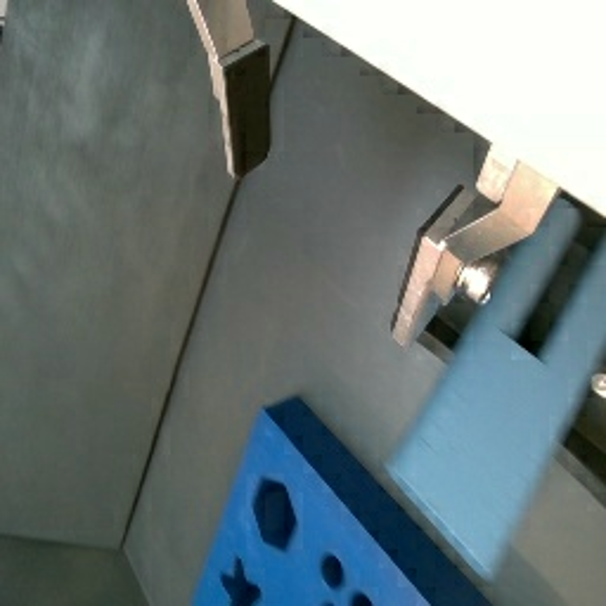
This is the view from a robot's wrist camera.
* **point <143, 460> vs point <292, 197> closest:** Point <292, 197>
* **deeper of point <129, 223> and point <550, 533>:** Point <129, 223>
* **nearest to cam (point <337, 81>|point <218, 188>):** Point <337, 81>
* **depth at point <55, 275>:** 36 centimetres
